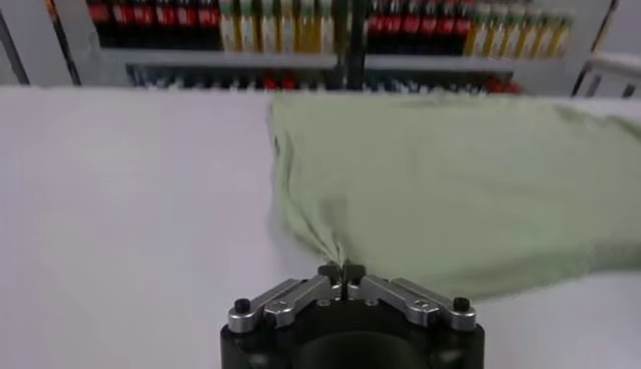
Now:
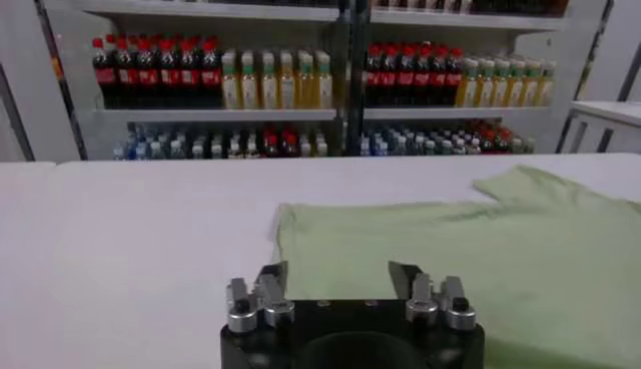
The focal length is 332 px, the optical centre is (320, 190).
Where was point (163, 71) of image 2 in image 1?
[158, 9]
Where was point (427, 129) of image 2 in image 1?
[432, 82]
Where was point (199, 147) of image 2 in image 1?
hidden
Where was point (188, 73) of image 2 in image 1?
[184, 12]
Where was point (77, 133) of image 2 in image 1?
[73, 73]
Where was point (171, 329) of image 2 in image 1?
[136, 225]
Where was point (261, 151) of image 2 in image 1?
hidden
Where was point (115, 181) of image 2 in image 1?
[99, 106]
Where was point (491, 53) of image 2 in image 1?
[507, 1]
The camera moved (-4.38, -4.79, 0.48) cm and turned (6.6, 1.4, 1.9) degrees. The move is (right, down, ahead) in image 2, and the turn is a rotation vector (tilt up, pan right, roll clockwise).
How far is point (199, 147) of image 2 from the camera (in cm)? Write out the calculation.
Match in image 1: hidden, so can't triangulate
Estimated depth ~ 130.5 cm
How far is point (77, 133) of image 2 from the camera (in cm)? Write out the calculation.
Match in image 1: (73, 73)
Lens distortion: small
Corrected for the turn = (73, 73) rotated by (-6.6, -1.4, -1.9) degrees = (65, 121)
Disparity in x = 65 - 77 = -12 px
Pixels from centre = 65 - 320 = -255 px
Depth = (focal length * move right - pixels from centre * move ahead) / disparity = (332 * (-4.38) - (-255) * 0.48) / (-12) = (-1454.16 - (-122.4)) / (-12) = -1331.76 / (-12) = 111.0 cm
